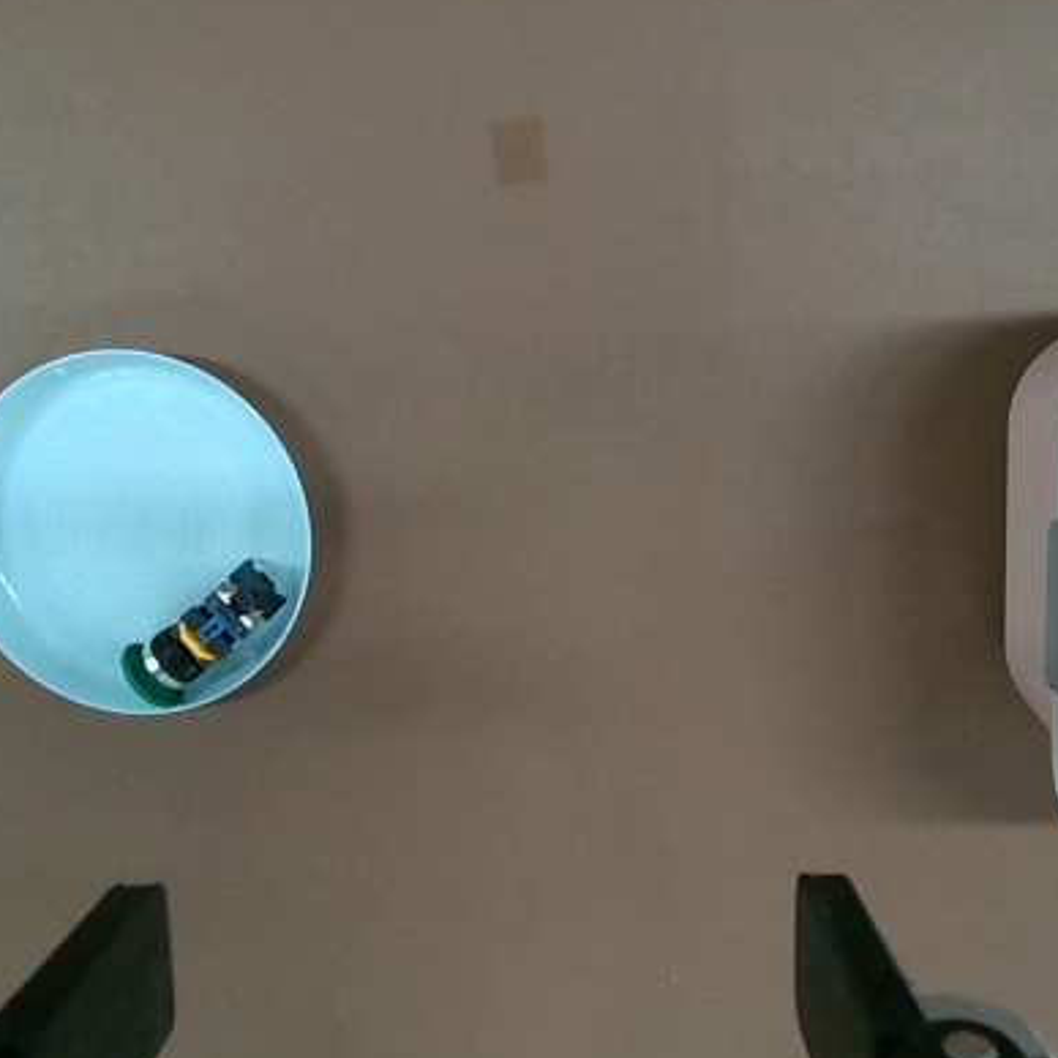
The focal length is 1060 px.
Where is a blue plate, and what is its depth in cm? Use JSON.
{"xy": [121, 478], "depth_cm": 53.8}
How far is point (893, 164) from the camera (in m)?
0.486
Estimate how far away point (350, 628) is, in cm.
54.3
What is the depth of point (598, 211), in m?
0.498
